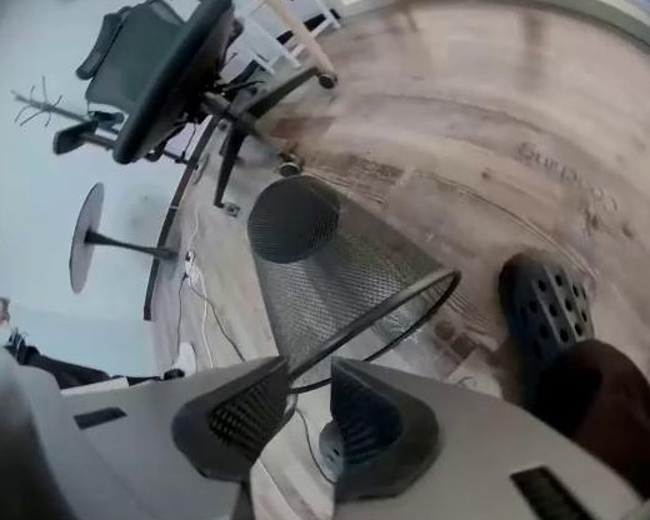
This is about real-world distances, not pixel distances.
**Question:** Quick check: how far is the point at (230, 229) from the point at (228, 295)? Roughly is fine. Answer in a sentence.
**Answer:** It comes to 11 in.

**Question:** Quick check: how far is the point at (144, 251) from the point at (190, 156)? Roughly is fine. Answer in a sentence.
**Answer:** It comes to 40 in.

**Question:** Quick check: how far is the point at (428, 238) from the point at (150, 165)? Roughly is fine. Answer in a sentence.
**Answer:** It comes to 85 in.

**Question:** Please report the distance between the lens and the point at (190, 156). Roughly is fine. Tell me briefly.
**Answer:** About 57 in.

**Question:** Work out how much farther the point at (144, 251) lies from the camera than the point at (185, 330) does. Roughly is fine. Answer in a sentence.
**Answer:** My estimate is 10 in.

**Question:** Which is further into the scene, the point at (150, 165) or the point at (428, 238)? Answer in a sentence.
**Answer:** The point at (150, 165) is the farther one.

